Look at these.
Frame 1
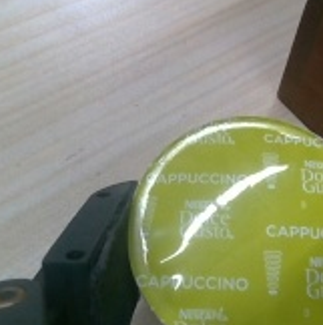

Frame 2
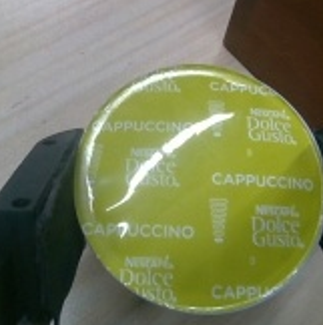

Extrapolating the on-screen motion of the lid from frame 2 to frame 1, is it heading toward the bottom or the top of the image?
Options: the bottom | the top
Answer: the bottom
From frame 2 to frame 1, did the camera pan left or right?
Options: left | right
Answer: left
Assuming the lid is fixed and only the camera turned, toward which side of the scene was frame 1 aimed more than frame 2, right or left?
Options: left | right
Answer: left
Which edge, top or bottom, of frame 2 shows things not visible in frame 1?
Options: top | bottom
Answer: bottom
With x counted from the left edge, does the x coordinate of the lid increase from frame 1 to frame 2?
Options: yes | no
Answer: no
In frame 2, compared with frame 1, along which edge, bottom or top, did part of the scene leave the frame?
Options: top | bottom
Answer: top
